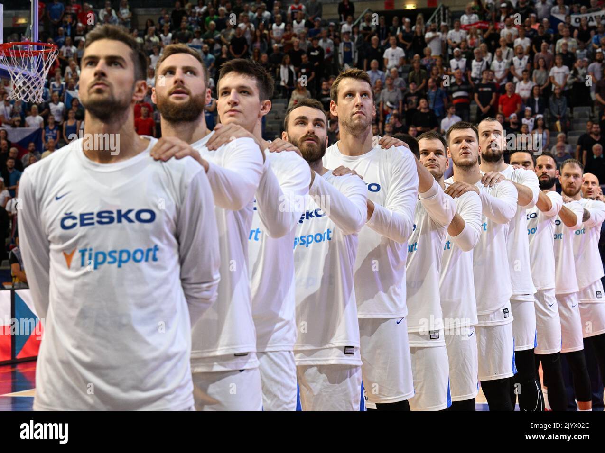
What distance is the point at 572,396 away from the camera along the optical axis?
7972 millimetres

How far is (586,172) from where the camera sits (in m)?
13.9

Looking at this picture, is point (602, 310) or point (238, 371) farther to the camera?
point (602, 310)

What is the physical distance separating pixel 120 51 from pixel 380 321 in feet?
8.29

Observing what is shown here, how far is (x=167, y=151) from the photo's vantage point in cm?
277

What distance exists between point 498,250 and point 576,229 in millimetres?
2073

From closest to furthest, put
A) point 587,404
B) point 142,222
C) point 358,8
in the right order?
point 142,222 → point 587,404 → point 358,8

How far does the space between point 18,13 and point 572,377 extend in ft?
61.3

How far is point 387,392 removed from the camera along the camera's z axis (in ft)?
14.8

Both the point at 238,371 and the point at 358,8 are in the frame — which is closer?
the point at 238,371

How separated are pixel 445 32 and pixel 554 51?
2.80m

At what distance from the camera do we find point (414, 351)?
16.5 feet

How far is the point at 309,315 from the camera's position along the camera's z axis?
4238mm

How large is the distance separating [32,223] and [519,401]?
499cm

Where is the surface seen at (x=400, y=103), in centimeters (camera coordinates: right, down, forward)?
(216, -272, 1581)

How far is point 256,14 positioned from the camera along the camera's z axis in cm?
1966

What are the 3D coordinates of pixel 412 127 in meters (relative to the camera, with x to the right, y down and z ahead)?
(2.24, -2.02, 14.61)

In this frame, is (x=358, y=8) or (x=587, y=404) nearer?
(x=587, y=404)

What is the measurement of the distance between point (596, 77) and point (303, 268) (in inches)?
520

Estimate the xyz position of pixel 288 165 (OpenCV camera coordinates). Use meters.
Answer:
(-0.08, -0.34, 3.96)

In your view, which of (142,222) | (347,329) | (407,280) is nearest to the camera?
(142,222)

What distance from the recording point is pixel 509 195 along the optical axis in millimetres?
6085

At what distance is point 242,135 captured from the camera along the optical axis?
3.35 meters
